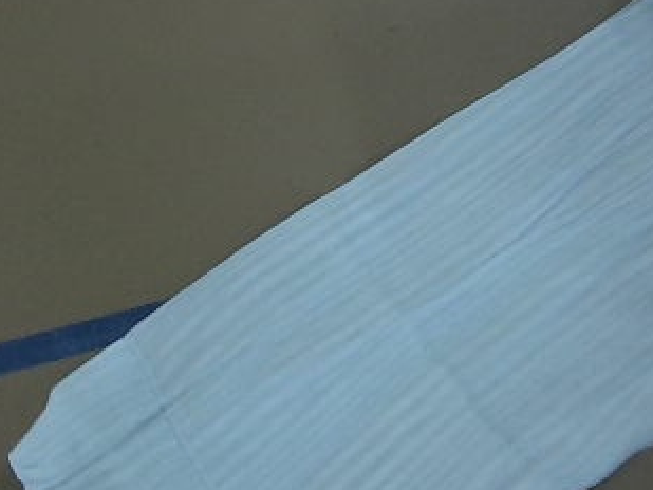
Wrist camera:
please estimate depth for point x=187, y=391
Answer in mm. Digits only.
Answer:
312
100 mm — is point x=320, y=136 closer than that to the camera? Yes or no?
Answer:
No
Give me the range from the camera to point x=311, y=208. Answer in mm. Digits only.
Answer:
330
